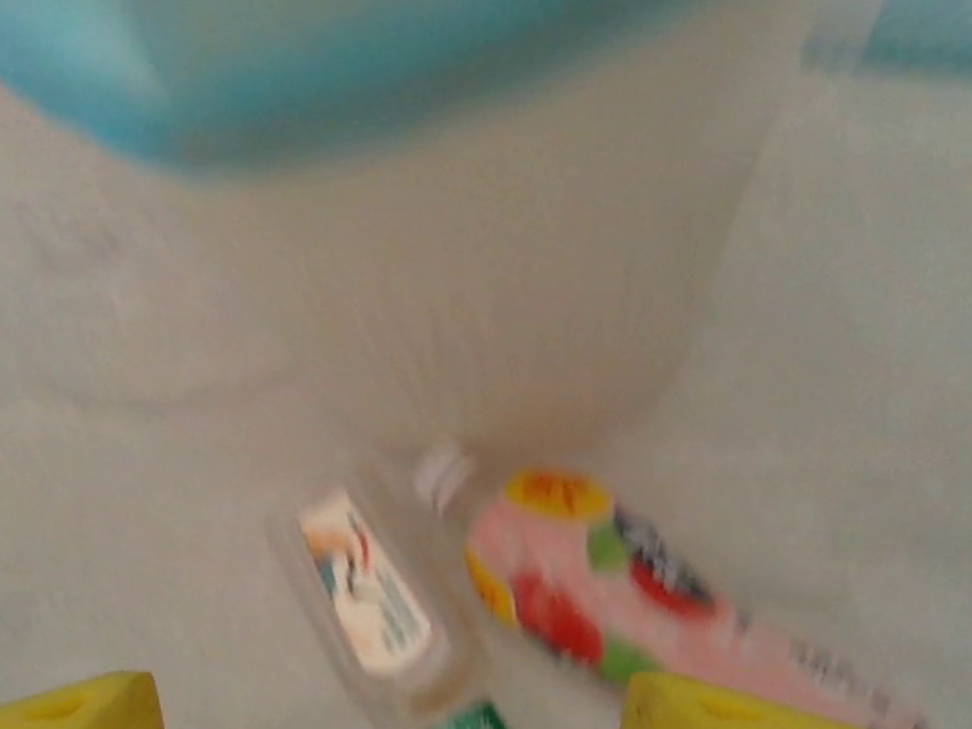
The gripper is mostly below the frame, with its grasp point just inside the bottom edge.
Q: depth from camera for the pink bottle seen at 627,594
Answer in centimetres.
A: 26.1
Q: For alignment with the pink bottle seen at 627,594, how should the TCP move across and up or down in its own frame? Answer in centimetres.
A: right 8.8, then down 9.3
